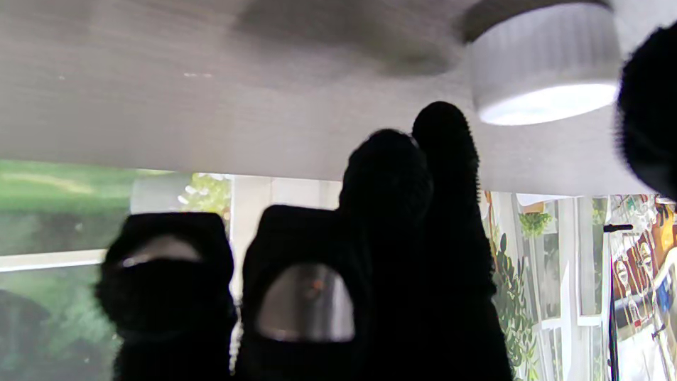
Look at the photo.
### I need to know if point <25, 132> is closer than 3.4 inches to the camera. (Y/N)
N

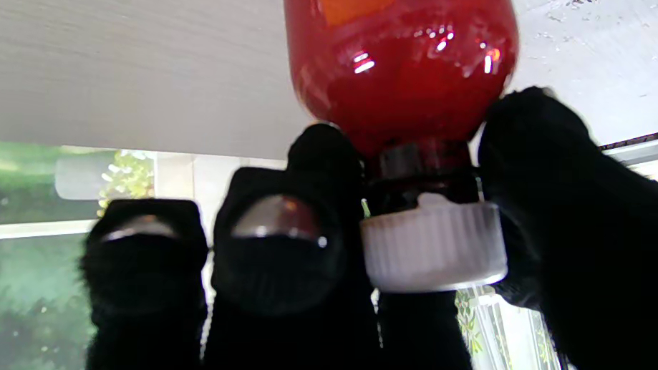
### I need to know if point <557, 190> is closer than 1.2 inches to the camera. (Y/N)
N

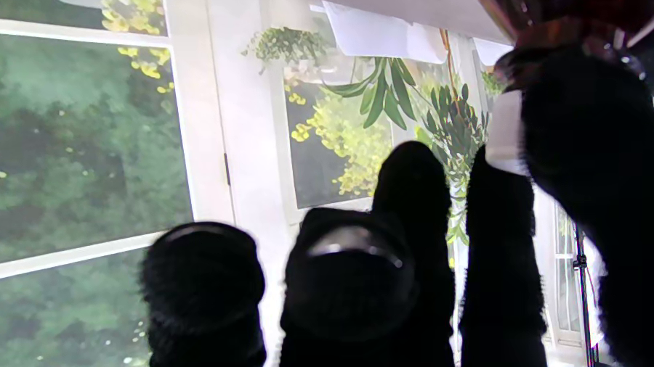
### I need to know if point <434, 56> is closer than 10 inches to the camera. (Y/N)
N

